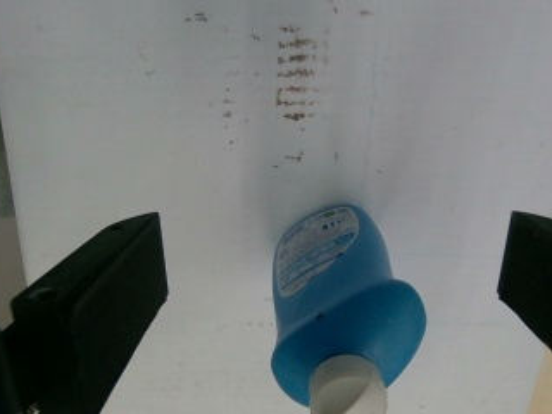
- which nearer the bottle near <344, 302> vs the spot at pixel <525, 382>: The bottle near <344, 302>.
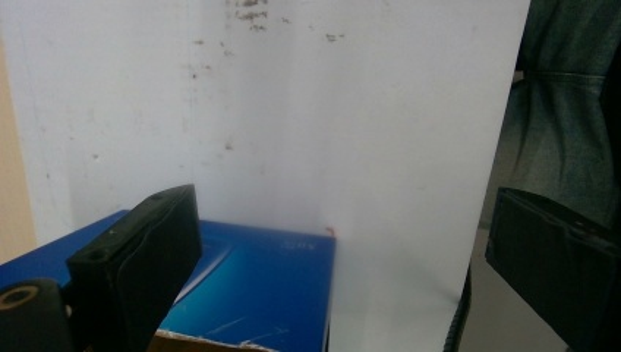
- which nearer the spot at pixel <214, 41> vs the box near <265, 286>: The box near <265, 286>.
